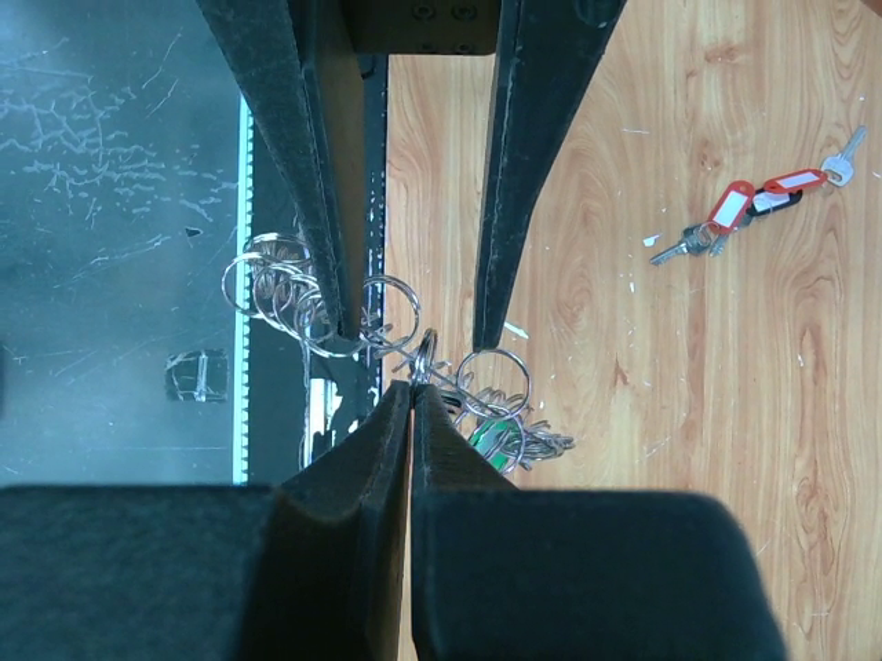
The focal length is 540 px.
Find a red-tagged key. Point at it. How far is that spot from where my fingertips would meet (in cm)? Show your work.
Where the fingertips would meet: at (413, 397), depth ≈ 14.9 cm
Red-tagged key: at (726, 214), depth ≈ 44.2 cm
Forward = object depth - fingertip depth = 44.2 - 14.9 = 29.3 cm
Right of the fingertips ≈ 24.8 cm
Down from the fingertips ≈ -11.3 cm
Straight-line distance = √(forward² + right² + down²) = √(29.3² + 24.8² + (-11.3)²) = 40.0 cm
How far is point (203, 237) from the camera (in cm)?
47.3
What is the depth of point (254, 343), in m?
0.471
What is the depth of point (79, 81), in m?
0.479
